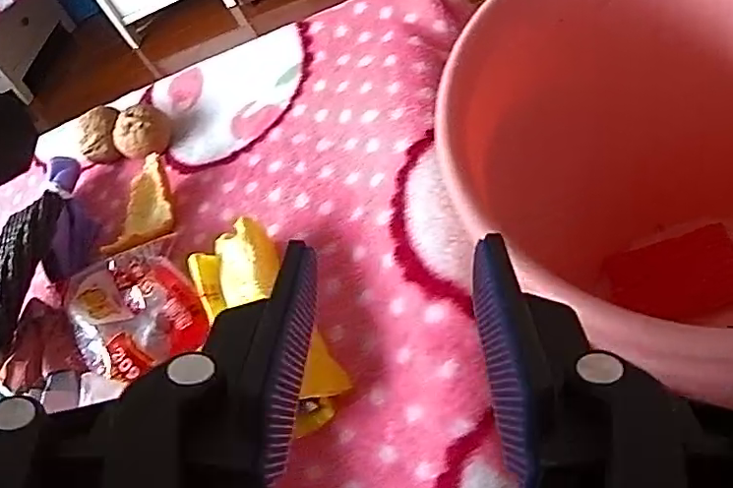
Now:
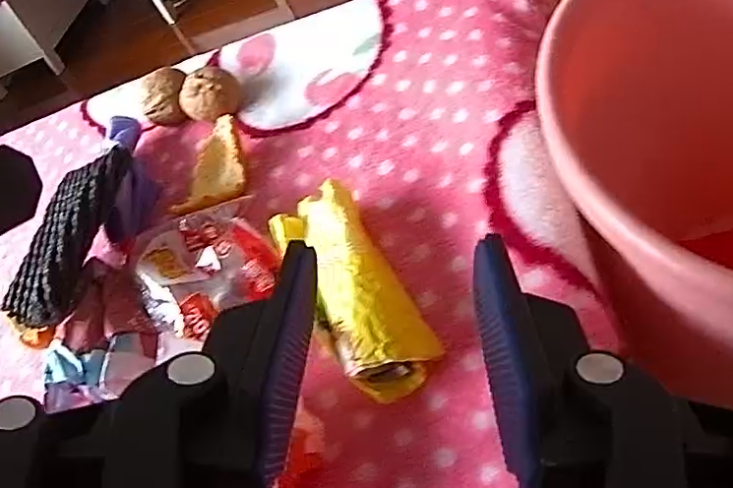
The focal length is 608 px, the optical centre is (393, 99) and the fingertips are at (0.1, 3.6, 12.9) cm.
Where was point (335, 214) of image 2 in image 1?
[245, 253]
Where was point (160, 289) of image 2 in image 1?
[90, 329]
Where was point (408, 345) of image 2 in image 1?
[317, 381]
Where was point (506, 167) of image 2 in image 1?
[412, 198]
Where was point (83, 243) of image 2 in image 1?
[18, 286]
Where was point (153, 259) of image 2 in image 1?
[86, 299]
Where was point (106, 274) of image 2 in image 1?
[45, 315]
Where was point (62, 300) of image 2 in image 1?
[4, 342]
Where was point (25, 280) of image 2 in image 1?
out of view
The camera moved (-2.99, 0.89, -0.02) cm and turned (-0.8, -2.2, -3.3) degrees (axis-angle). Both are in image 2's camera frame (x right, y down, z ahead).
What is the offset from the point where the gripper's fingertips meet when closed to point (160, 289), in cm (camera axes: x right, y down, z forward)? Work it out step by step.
Match in image 1: (90, 329)
Lens distortion: too large to triangulate
Depth by eye ≈ 22.9 cm
Right of the camera ≈ -9.6 cm
Down from the camera ≈ 7.8 cm
Offset = (right, down, depth) − fingertips = (-9.6, 7.8, 22.9) − (0.1, 3.6, 12.9) = (-9.7, 4.2, 10.0) cm
Between the fingers? no
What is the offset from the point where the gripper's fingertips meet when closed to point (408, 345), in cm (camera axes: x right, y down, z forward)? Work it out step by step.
Match in image 1: (317, 381)
Lens distortion: too large to triangulate
Depth by eye ≈ 18.6 cm
Right of the camera ≈ 0.5 cm
Down from the camera ≈ 8.0 cm
Offset = (right, down, depth) − fingertips = (0.5, 8.0, 18.6) − (0.1, 3.6, 12.9) = (0.4, 4.4, 5.7) cm
Between the fingers? no
